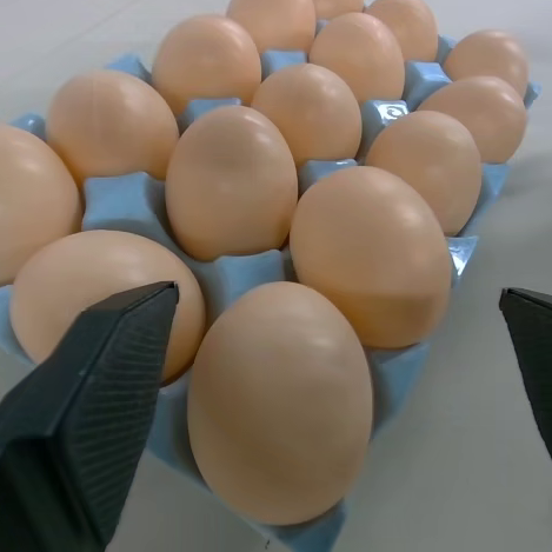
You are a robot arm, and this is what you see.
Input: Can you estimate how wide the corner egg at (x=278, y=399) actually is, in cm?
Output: 3.9 centimetres or so.
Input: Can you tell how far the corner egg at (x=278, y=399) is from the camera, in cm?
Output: Around 8.7 centimetres.
